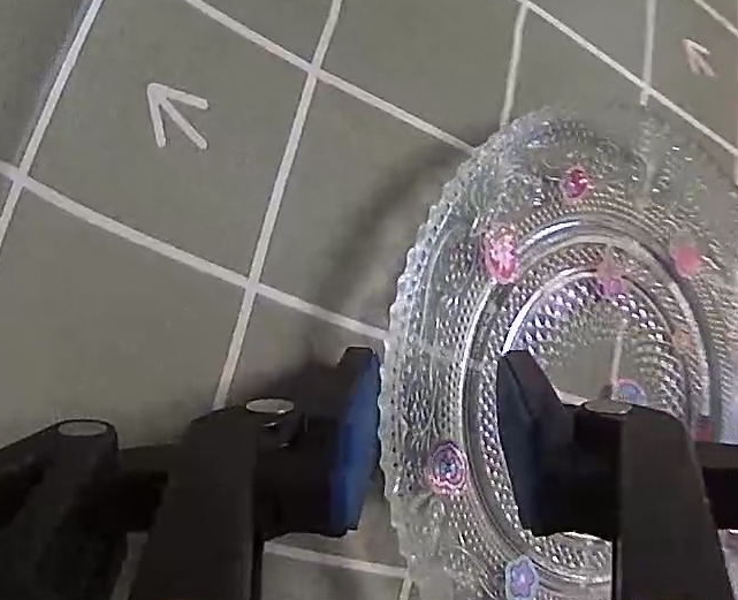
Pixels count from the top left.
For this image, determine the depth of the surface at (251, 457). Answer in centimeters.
9.9
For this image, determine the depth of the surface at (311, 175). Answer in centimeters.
17.3
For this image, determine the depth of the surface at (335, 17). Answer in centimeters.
18.0
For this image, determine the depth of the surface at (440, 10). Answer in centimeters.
19.6
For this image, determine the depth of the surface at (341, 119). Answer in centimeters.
17.8
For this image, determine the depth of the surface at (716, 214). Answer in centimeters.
23.0
